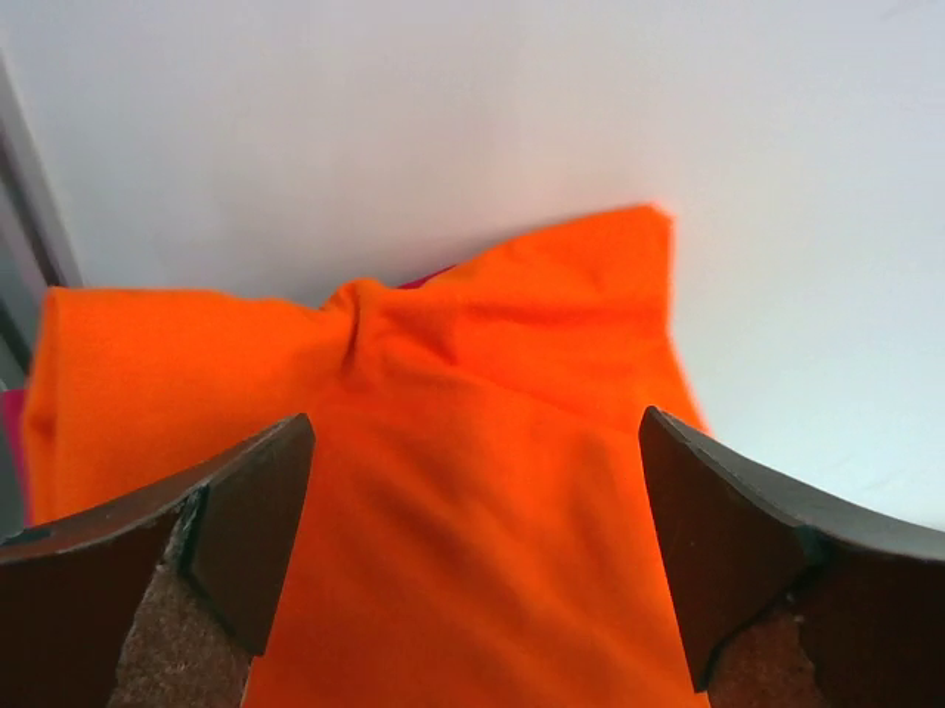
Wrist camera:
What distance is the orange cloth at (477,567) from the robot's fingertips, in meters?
0.037

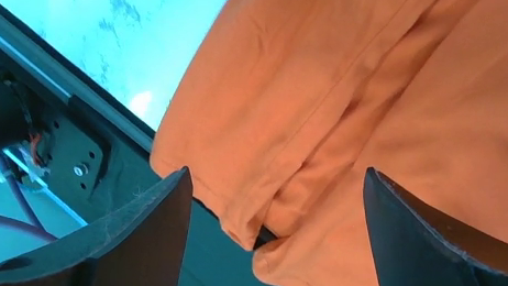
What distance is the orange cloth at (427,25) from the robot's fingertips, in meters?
0.105

